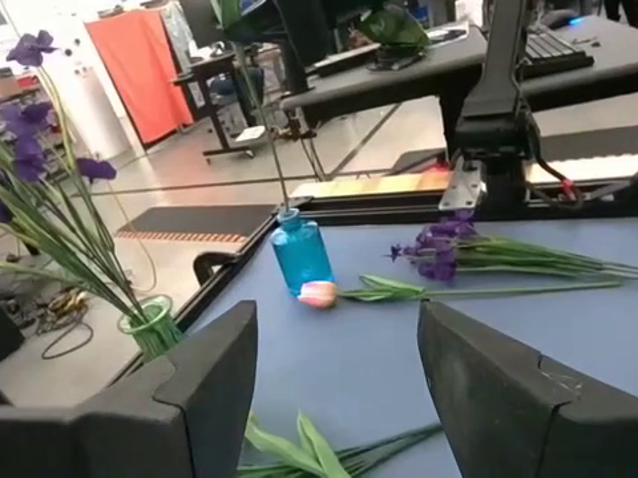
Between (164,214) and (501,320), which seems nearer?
(501,320)

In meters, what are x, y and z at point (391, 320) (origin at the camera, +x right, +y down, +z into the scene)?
(0.079, 0.090, 0.475)

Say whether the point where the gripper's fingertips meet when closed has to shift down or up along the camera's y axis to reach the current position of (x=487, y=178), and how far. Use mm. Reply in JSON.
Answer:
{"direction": "up", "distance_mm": 101}

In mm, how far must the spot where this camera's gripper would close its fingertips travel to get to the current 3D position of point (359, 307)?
407

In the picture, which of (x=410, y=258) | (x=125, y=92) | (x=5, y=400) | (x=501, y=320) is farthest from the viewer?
(x=125, y=92)

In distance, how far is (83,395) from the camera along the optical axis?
6.051 ft

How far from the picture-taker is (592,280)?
0.446 m

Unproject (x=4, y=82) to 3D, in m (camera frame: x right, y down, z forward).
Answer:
(-3.909, -1.942, 5.142)

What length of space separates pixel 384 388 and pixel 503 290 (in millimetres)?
174

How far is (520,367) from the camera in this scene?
0.070 m

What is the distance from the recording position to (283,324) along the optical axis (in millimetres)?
520

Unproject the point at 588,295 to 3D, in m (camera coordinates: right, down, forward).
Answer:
(0.263, 0.056, 0.430)

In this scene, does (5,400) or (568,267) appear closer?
(568,267)

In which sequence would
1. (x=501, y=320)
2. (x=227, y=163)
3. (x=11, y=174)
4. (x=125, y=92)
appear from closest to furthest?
(x=11, y=174) → (x=501, y=320) → (x=227, y=163) → (x=125, y=92)

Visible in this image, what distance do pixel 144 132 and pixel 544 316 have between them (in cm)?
580.9

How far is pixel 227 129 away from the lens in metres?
4.667

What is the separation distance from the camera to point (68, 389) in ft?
6.270

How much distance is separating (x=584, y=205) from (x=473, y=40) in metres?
0.640

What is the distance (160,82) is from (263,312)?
5.469 meters

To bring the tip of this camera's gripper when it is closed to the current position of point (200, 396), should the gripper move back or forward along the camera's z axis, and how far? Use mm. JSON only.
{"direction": "back", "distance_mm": 47}

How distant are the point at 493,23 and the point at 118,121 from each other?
5.958 metres

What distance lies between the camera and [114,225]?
369.5 centimetres

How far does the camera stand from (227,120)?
15.331ft

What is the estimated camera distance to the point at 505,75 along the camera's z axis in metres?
0.530

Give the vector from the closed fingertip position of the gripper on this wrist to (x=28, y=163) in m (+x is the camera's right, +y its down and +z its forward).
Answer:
(-0.204, -0.072, 0.175)

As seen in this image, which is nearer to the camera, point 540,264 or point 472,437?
point 472,437

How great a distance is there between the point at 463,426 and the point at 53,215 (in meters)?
0.345
